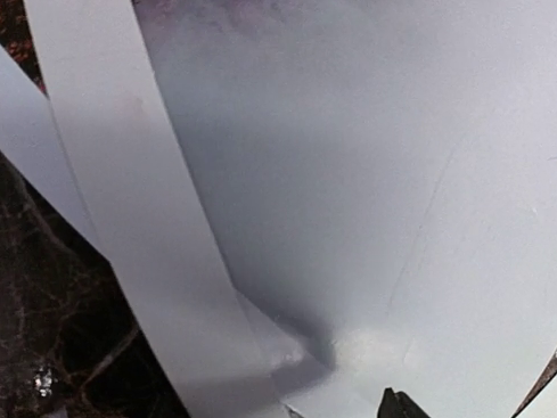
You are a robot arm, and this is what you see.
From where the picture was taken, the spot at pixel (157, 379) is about 9 centimeters away.
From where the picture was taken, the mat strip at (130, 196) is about 8 centimeters away.
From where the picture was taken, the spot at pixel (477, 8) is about 12 centimeters away.
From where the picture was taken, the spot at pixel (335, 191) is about 10 centimeters away.
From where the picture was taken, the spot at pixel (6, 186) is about 8 centimeters away.
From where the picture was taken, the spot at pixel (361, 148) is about 10 centimeters away.
